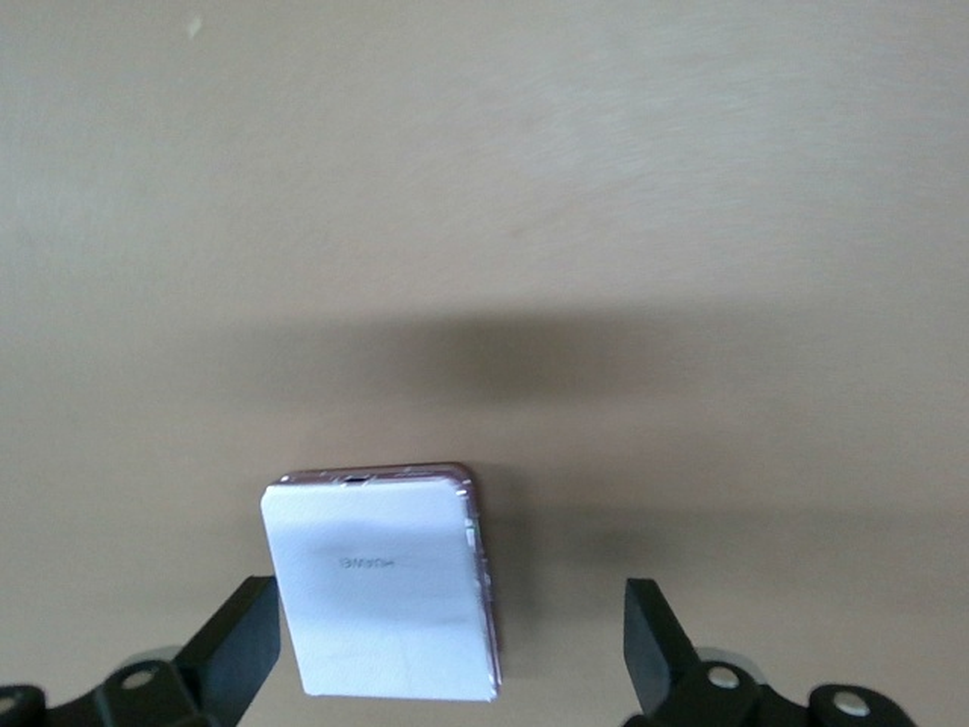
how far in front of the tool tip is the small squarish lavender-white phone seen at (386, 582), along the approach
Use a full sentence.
Measured along the approach axis, the fingertips are short of the small squarish lavender-white phone seen at (386, 582) by 3.4 cm.
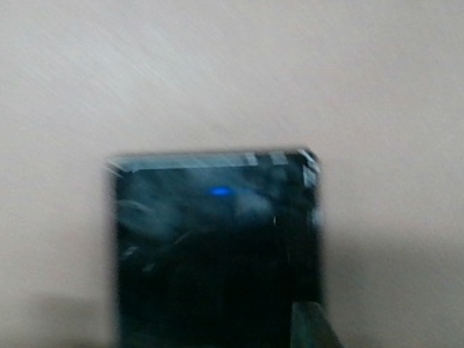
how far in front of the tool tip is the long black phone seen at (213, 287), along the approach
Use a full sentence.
Measured along the approach axis, the fingertips are short of the long black phone seen at (213, 287) by 2.2 cm.
